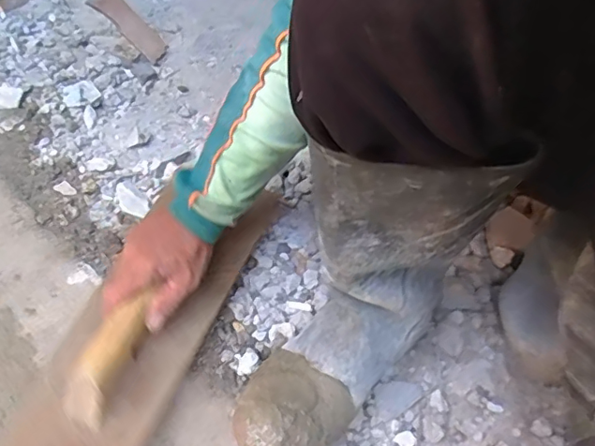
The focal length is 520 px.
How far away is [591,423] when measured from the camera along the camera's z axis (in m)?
0.444

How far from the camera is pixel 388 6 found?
0.804 ft

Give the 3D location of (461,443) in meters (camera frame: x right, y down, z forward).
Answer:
(0.170, 0.234, 0.586)

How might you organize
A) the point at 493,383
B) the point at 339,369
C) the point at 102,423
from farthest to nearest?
the point at 493,383 > the point at 339,369 > the point at 102,423

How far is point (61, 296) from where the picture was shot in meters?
0.594

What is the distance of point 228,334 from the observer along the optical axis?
24.17 inches

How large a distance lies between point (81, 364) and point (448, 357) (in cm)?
42.1

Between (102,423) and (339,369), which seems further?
(339,369)

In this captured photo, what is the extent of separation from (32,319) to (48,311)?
19mm

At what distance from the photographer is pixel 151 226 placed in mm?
543

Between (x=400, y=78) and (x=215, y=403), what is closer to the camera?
(x=400, y=78)

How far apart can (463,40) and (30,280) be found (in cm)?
55.2

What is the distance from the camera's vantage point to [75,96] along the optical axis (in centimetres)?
80.8

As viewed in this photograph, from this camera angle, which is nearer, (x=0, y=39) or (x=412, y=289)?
(x=412, y=289)

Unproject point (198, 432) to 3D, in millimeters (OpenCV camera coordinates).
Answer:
(-102, 213, 521)

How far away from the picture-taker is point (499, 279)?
0.735 metres

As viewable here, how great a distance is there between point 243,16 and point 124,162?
430 mm

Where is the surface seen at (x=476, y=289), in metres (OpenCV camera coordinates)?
(0.223, 0.086, 0.711)

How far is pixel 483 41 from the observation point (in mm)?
252

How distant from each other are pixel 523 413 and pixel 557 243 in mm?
197

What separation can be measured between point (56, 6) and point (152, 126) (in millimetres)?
385

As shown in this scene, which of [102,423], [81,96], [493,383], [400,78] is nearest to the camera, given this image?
[400,78]

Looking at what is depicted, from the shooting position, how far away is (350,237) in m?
0.439
